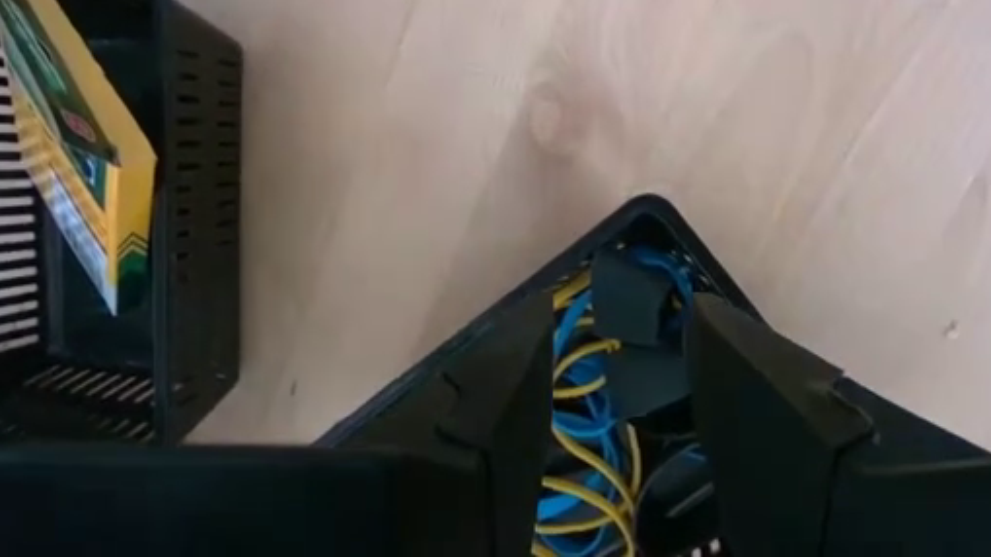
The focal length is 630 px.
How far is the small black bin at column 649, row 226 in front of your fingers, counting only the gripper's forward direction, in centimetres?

5.3

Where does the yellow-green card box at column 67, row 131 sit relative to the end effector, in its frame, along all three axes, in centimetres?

left 13.6, then up 2.0, then forward 6.0

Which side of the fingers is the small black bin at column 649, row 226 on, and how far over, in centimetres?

right 1.3

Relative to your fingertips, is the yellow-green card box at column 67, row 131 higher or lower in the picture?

higher

